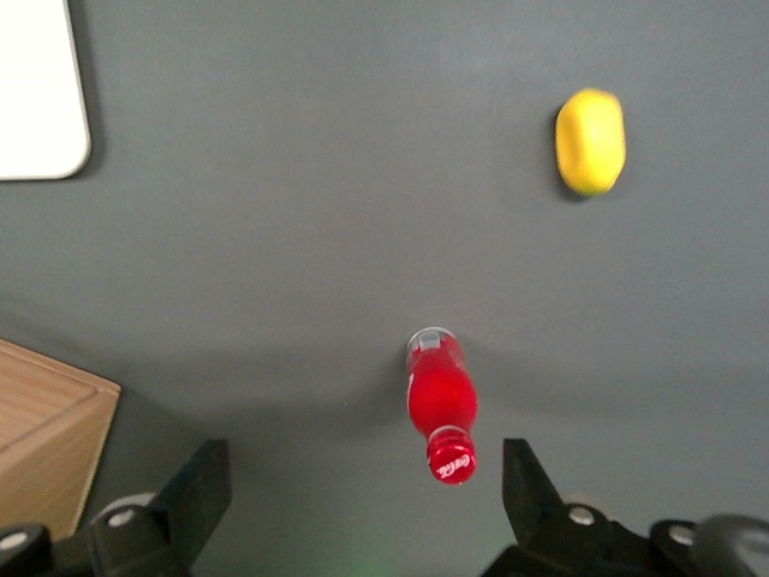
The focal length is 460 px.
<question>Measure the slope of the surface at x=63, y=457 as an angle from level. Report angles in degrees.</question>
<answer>89</answer>
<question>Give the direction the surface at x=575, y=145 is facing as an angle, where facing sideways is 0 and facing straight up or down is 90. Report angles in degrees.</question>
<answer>23</answer>
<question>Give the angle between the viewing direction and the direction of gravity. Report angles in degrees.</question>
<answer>12</answer>
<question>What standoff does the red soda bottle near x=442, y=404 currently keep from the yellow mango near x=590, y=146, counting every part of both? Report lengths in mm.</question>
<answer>157</answer>
